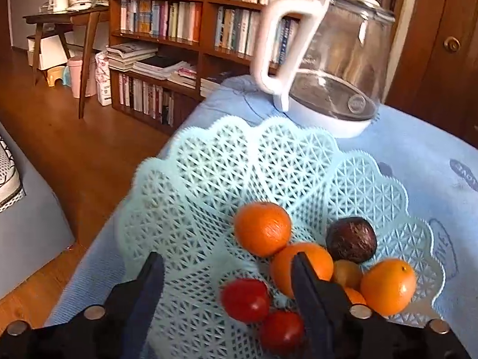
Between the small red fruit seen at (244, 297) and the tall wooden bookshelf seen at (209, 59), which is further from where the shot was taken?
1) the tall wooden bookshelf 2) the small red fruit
1
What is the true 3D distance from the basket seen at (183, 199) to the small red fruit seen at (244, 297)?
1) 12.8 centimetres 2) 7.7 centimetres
2
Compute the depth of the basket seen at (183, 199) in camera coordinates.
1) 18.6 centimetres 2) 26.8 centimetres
1
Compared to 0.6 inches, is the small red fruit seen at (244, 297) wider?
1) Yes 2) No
1
